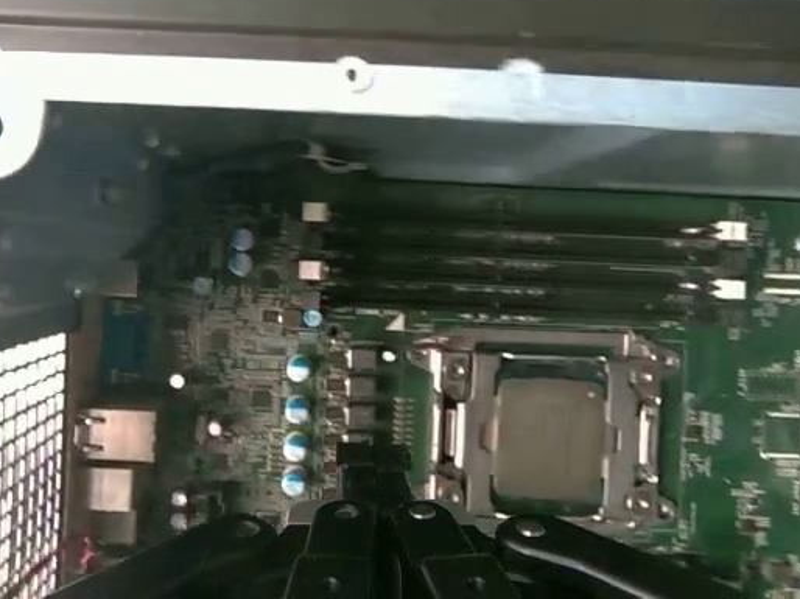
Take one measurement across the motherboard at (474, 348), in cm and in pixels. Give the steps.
Real size ≈ 11.8 cm
Edges: (464, 507), (486, 187)
Size in pixels = √((486 - 464)² + (507 - 187)²) = 321 px
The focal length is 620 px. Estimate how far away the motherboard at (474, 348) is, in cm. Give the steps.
Depth = focal length × real size / size in pixels = 620 × 11.8 / 321 = 22.8 cm
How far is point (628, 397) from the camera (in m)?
0.226
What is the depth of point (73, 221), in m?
0.136
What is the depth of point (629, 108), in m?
0.084
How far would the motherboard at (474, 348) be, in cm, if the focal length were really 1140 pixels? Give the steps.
Depth = focal length × real size / size in pixels = 1140 × 11.8 / 321 = 41.9 cm
